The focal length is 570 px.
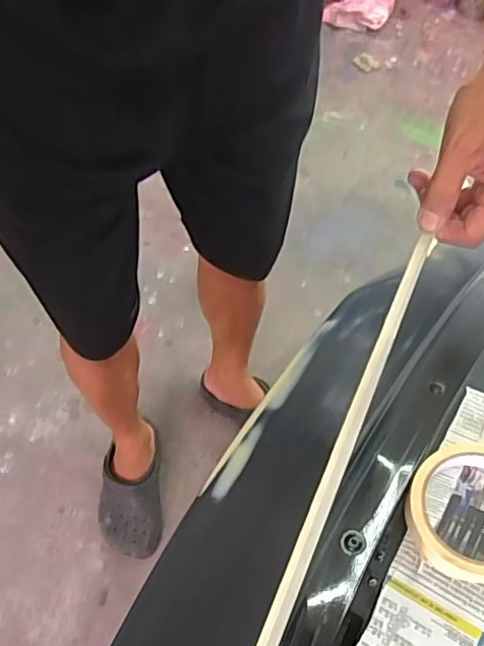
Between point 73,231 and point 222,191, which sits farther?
point 222,191

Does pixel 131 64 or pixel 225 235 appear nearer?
pixel 131 64

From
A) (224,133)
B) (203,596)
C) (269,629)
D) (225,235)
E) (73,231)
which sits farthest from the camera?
(225,235)

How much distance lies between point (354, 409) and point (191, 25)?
0.35 m

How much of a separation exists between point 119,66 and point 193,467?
0.75 meters

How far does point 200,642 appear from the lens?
0.33 meters

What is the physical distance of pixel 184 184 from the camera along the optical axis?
73.6 centimetres

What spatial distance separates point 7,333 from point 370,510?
1034 mm

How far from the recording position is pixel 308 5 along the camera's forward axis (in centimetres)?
60.3

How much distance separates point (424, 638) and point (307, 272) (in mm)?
1128

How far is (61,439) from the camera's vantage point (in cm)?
111.5

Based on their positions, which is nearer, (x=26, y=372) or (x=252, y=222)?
(x=252, y=222)

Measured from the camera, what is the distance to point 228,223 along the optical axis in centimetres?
73.8

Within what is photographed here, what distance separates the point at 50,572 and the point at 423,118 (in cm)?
153.0

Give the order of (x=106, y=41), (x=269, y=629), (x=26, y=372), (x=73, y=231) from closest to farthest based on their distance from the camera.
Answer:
1. (x=269, y=629)
2. (x=106, y=41)
3. (x=73, y=231)
4. (x=26, y=372)

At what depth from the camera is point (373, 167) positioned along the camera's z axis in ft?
5.33

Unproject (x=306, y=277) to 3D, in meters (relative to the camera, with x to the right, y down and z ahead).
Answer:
(0.159, -0.088, 1.401)

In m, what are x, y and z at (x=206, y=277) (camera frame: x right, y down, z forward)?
(-0.049, -0.055, 0.900)

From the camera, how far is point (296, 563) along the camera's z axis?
0.34 meters

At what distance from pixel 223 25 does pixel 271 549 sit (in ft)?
1.44

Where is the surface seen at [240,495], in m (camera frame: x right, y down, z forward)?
(0.000, 0.134, 0.413)

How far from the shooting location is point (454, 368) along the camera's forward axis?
448 mm

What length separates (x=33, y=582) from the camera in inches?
38.27
